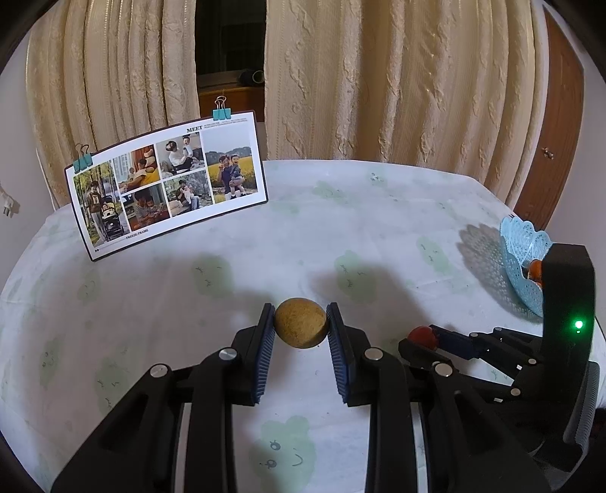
The camera's distance to the point at x=270, y=212 is greater than its distance to the point at x=442, y=405 by 285 mm.
The point at x=194, y=299 has a depth from the camera of 214 mm.
Checking the point at x=273, y=371 against the point at x=256, y=289, the one with less depth is the point at x=273, y=371.
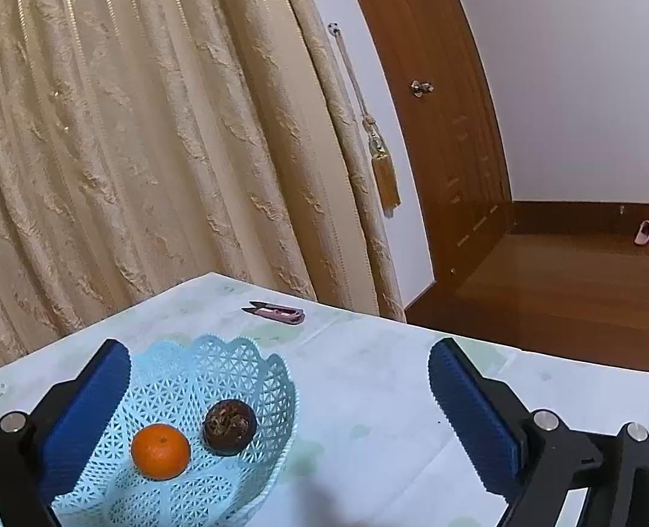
The camera's distance to the point at x=532, y=267 is greater than its distance to the point at x=420, y=216 by 258 mm.
The point at x=517, y=35 has a depth from the camera of 1638 mm.
Checking the point at x=444, y=187 against the point at x=282, y=91, the one with less depth is the point at x=282, y=91.
